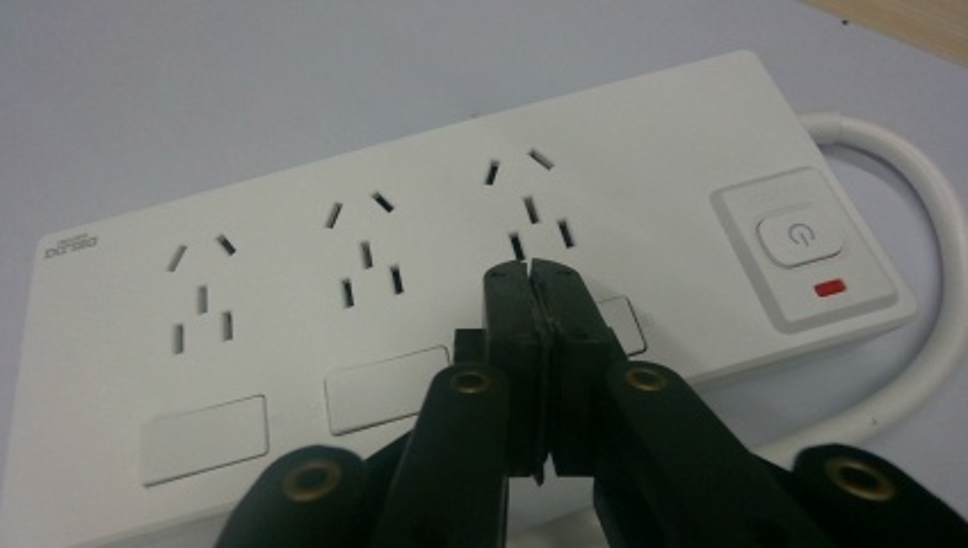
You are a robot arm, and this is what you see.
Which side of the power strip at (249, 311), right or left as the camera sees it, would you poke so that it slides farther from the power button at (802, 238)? right
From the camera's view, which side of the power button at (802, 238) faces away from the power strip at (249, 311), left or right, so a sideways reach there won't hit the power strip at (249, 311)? right
